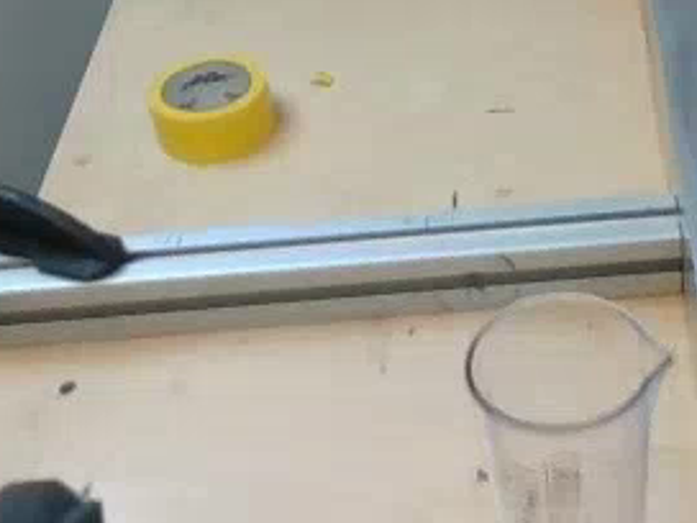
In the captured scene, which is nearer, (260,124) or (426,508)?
(426,508)

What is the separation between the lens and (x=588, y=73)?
721 mm

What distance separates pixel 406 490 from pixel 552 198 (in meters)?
0.167

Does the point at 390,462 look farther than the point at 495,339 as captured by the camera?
Yes

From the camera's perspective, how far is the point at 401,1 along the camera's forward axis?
2.606 ft

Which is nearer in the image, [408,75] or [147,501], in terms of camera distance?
[147,501]

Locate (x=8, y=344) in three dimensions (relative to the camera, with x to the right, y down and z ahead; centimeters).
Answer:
(-13.2, 3.2, 63.0)

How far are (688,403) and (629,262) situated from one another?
66 millimetres

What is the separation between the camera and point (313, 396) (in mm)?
584

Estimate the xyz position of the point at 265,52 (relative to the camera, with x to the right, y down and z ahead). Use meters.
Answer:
(-0.041, -0.103, 0.774)

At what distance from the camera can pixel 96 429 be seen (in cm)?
58.8

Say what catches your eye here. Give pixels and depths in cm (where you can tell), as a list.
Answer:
- wooden table (316, 426): 57.0 cm
- rail (188, 278): 60.7 cm
- measuring glass (567, 478)

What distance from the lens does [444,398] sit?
0.573 m

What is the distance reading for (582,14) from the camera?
0.762 metres

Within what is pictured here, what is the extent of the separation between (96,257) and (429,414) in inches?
5.77

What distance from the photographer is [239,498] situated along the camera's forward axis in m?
0.549

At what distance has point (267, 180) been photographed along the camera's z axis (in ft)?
2.261

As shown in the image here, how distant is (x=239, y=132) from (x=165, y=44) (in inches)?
4.36
